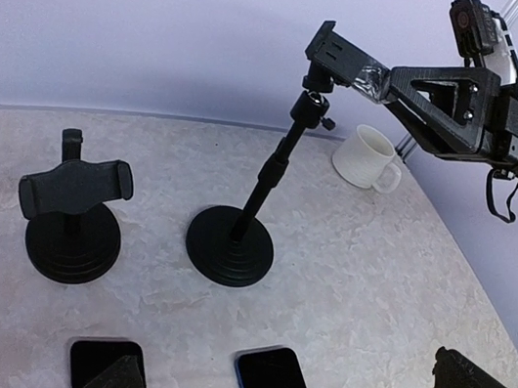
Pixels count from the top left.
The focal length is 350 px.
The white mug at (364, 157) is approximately 12.9 centimetres in width.
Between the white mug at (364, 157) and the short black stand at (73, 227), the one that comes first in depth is the short black stand.
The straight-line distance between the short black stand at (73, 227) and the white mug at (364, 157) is 48.4 centimetres.
